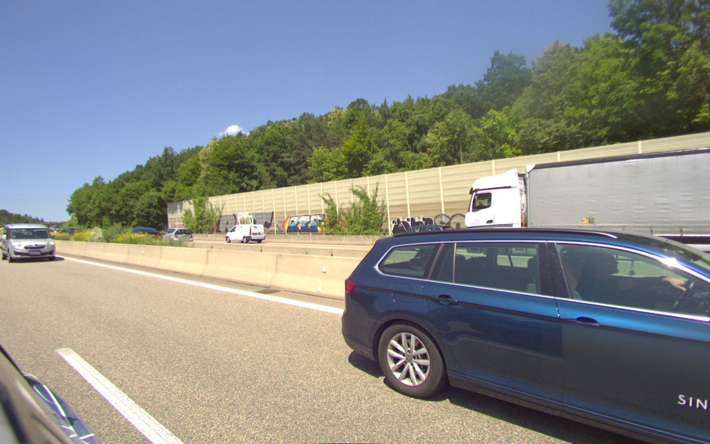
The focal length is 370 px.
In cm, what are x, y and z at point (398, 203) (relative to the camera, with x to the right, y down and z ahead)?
(405, -137, 3052)

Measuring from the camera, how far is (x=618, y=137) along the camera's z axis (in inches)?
1029

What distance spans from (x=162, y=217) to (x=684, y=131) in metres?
81.4

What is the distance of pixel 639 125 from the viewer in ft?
84.9

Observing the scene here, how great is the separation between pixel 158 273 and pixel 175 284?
131 inches

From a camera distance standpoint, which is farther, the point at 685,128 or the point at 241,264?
the point at 685,128

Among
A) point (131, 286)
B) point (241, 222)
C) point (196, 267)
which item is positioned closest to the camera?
point (131, 286)

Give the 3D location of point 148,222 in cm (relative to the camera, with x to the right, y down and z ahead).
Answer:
(-4048, 25, 7430)

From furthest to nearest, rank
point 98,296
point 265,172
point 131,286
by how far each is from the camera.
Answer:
point 265,172, point 131,286, point 98,296

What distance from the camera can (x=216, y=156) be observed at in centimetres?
5435

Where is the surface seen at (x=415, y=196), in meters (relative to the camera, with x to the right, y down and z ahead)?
(5.29, -1.88, 29.45)

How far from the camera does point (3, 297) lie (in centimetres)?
841

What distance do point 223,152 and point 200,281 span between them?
158 ft

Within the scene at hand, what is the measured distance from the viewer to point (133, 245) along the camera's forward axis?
58.5ft

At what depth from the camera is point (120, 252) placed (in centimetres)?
1670

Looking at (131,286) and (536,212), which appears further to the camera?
(536,212)

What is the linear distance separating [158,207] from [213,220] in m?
29.3

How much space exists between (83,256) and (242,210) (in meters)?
26.3

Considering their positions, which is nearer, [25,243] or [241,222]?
[25,243]

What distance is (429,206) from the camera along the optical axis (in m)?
28.6

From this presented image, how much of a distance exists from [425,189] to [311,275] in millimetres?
22045

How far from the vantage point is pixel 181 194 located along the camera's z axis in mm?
59954

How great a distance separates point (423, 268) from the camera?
4.50 m
